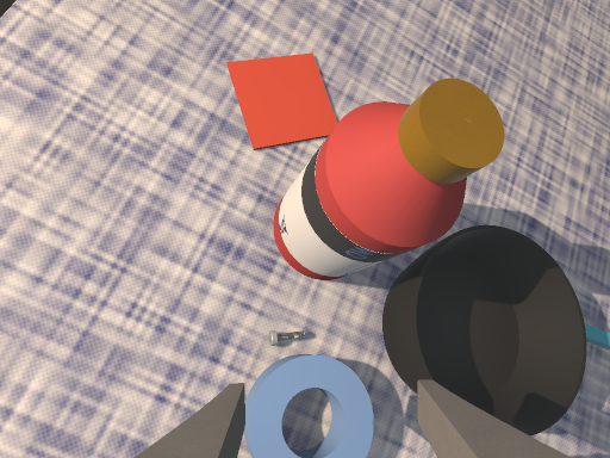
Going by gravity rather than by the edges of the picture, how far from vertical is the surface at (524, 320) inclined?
about 12°

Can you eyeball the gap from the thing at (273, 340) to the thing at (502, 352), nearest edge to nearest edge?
about 1.8 in

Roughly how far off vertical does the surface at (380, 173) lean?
about 33°

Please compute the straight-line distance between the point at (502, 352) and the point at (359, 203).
about 6.5 in

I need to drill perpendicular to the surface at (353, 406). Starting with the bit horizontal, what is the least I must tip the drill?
about 90°

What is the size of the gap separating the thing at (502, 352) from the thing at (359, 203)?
about 0.6 in

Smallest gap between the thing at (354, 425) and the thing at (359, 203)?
about 1.6 in

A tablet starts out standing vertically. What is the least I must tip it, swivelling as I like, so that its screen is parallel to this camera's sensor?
about 68°

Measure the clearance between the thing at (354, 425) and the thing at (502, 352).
about 0.9 in

